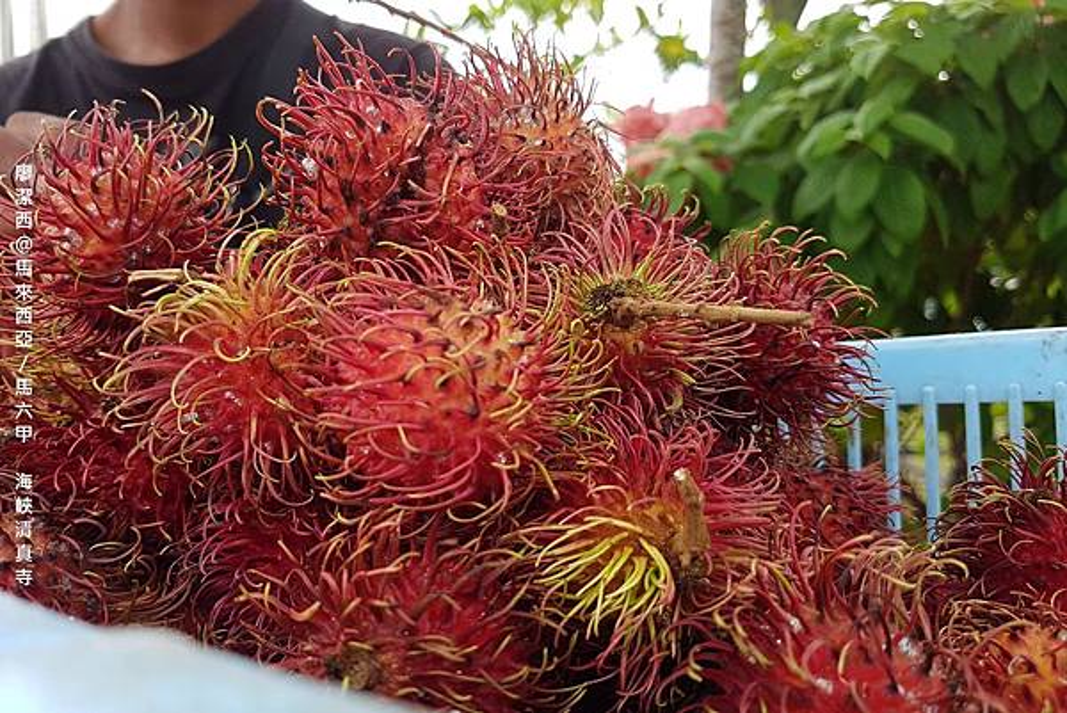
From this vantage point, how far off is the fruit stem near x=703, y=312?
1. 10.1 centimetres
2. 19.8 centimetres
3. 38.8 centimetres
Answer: 3
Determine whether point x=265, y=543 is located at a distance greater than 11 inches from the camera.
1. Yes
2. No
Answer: 1
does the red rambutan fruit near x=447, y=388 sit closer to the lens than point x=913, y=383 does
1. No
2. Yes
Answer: 2
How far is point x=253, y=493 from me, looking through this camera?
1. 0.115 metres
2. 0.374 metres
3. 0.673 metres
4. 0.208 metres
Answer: 2
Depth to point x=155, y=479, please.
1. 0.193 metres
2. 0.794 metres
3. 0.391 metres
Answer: 3
